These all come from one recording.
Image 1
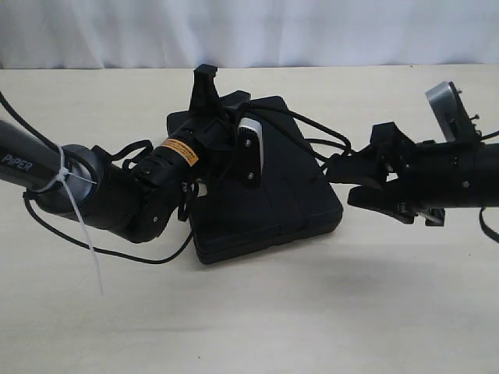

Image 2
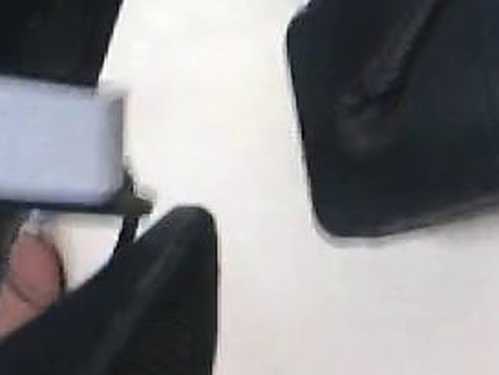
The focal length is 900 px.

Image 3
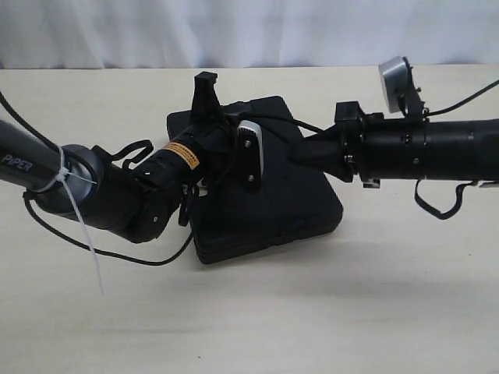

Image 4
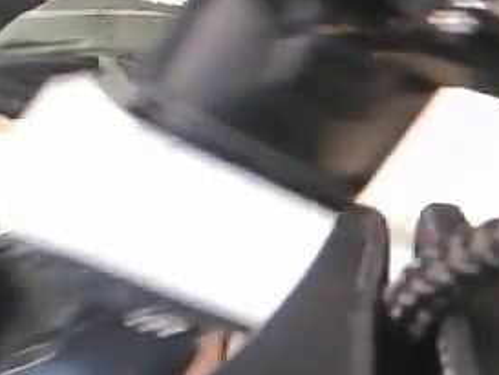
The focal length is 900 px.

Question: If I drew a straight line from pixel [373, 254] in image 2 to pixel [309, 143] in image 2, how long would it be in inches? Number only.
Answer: 3.2

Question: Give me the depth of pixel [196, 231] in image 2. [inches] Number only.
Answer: 4.7

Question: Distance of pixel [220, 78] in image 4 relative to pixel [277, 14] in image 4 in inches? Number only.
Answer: 0.7

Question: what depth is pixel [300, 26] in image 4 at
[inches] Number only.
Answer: 7.2

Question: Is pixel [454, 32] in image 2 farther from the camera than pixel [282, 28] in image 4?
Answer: Yes.

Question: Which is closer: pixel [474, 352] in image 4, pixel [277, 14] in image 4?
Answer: pixel [474, 352] in image 4

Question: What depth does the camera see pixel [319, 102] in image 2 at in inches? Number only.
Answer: 12.0

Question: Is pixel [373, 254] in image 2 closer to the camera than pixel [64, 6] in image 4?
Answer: Yes.

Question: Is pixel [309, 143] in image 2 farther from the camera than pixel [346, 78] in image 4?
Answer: Yes.

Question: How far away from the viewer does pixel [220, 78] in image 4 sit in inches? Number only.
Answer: 7.5

